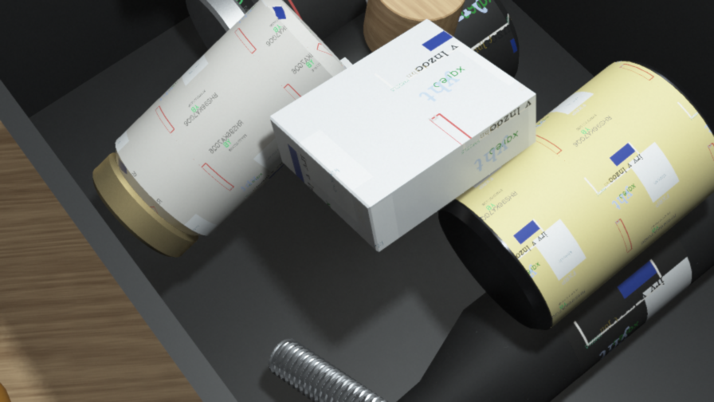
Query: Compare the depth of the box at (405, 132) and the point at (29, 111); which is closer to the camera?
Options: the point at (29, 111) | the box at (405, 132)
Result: the box at (405, 132)
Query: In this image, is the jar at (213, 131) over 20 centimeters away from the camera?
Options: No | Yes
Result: Yes
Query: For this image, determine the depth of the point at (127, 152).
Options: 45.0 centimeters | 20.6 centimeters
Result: 45.0 centimeters
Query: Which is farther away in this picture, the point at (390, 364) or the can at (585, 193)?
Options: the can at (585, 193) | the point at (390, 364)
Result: the point at (390, 364)
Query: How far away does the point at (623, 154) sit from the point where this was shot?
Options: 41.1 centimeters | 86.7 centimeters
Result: 41.1 centimeters
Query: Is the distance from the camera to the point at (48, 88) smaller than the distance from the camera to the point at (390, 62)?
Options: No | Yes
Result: No
